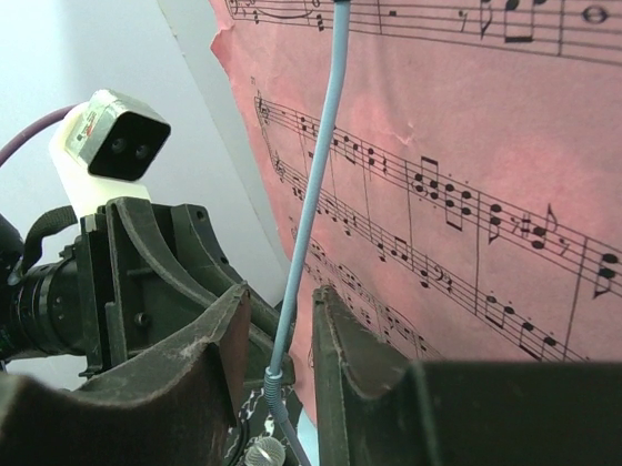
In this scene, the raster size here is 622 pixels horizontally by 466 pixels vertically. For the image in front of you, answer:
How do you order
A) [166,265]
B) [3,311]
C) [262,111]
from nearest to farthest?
[262,111], [166,265], [3,311]

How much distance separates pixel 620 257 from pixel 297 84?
90mm

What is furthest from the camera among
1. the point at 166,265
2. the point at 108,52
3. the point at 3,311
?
the point at 108,52

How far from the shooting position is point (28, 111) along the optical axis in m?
0.587

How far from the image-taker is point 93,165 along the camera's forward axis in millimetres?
252

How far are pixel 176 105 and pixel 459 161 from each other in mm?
714

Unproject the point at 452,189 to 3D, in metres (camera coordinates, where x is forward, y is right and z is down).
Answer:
(0.091, 0.027, -0.008)

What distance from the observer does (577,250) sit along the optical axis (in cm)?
7.2

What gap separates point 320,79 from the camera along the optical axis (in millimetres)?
117

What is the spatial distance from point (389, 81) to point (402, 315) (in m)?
0.067

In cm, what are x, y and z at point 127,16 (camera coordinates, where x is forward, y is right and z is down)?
(65.5, -25.2, -29.8)

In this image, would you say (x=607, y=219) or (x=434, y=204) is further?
(x=434, y=204)

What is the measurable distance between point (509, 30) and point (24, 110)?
65.4 centimetres

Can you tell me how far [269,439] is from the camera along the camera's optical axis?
667mm

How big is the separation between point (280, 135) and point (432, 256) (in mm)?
72

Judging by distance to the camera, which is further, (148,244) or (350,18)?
(148,244)

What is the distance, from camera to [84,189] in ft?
0.823

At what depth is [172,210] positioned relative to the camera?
0.273 m

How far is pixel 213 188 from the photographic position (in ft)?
2.679

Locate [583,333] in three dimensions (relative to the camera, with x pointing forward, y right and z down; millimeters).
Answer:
(77, 44, 16)

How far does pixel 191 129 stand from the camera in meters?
0.764

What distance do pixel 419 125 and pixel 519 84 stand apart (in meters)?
0.025

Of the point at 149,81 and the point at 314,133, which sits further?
the point at 149,81
